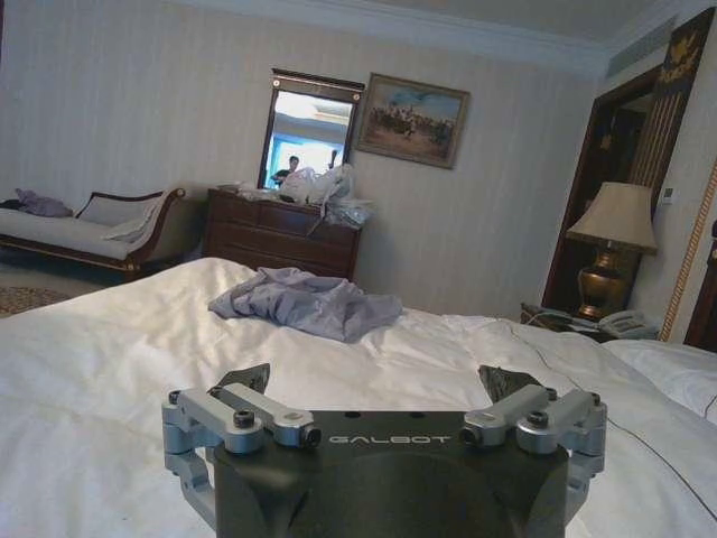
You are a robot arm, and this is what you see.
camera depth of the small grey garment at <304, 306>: 121cm
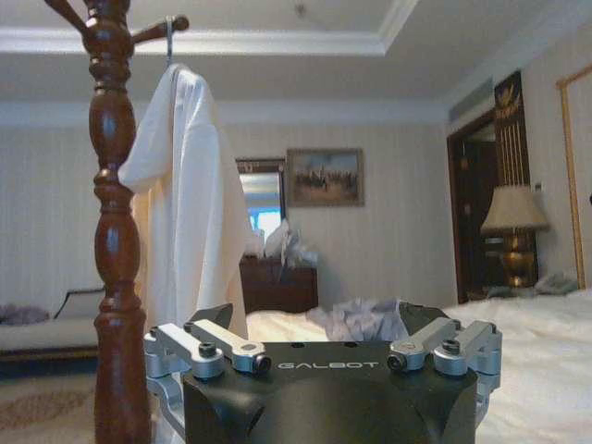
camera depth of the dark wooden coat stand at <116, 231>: 67cm
